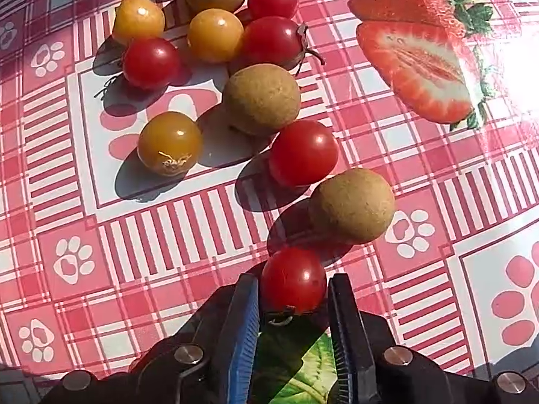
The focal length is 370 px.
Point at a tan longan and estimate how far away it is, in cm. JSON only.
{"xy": [352, 197], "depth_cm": 11.6}
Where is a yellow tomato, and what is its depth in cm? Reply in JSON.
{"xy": [169, 144], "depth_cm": 11.8}
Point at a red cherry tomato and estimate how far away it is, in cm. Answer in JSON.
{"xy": [292, 279], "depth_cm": 11.5}
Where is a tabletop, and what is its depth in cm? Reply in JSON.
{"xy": [502, 152], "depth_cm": 14.6}
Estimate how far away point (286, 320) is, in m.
0.129
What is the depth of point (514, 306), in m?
0.134
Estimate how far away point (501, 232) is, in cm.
13.9
